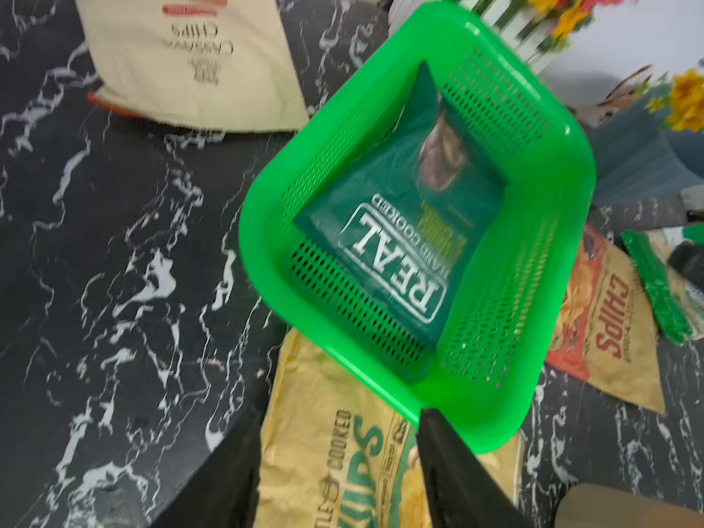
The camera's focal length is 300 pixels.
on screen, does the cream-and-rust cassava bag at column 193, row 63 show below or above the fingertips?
above

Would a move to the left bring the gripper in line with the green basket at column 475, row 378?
no

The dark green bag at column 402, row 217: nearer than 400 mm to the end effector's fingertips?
yes

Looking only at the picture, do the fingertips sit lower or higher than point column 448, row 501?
higher

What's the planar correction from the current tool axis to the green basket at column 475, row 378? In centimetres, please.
11.9 cm to the right; 12.6 cm down

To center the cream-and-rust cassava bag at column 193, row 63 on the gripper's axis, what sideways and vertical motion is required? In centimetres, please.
14.9 cm to the left; 11.7 cm up

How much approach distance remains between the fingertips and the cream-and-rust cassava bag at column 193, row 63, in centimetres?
roughly 28.1 cm

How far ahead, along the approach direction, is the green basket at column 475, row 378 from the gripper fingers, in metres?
roughly 0.131 m

